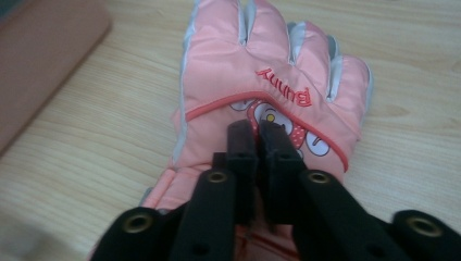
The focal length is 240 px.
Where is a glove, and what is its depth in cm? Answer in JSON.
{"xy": [266, 71], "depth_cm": 12.8}
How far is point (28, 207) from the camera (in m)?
0.180
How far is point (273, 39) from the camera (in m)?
0.147
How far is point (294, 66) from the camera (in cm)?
14.1
